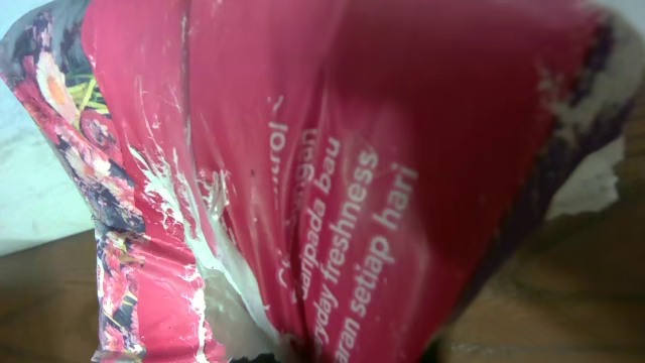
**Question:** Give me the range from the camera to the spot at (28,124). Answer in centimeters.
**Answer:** 21.0

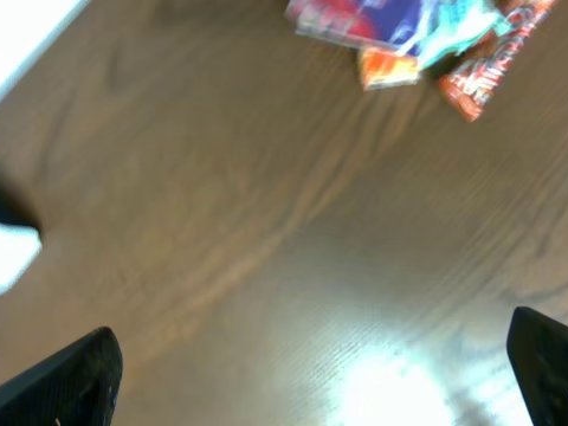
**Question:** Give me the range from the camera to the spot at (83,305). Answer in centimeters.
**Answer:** 44.6

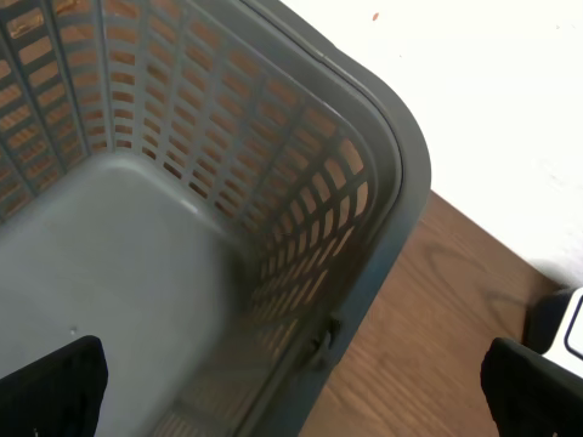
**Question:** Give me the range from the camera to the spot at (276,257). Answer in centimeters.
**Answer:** 41.7

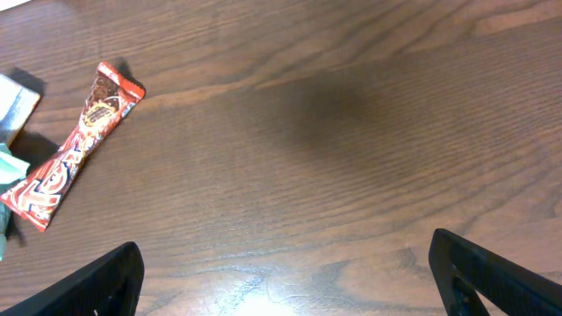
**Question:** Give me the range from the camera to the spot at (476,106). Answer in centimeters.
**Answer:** 26.8

